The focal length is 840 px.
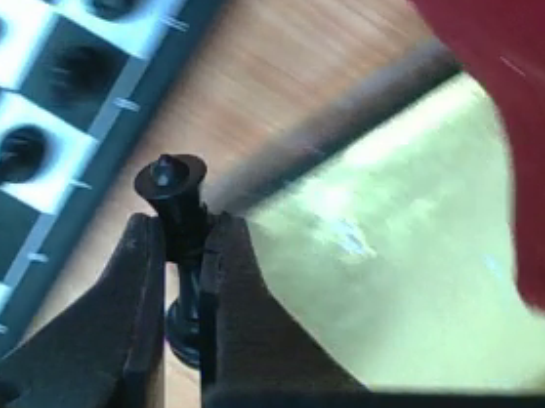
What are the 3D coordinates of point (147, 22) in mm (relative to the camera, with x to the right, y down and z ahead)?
(-41, -60, 269)

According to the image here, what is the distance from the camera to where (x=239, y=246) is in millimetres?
126

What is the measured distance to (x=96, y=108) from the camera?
10.92 inches

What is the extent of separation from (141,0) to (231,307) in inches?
7.46

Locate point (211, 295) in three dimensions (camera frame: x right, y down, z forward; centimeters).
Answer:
(-0.8, 1.1, 10.3)

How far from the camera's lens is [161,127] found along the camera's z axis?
29.8 centimetres

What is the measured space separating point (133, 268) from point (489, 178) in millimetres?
215

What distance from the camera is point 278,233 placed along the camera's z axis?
30.9 cm

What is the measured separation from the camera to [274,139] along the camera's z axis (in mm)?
300

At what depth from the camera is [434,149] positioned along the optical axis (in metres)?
0.30

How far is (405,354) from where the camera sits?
0.32m

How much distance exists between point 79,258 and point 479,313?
0.15m

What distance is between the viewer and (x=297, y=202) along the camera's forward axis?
305 millimetres

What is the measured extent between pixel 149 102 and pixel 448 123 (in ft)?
0.34

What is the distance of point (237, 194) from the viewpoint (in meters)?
0.30

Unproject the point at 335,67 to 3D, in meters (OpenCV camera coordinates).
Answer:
(0.022, -0.048, 0.293)

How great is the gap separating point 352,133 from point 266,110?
0.05 meters
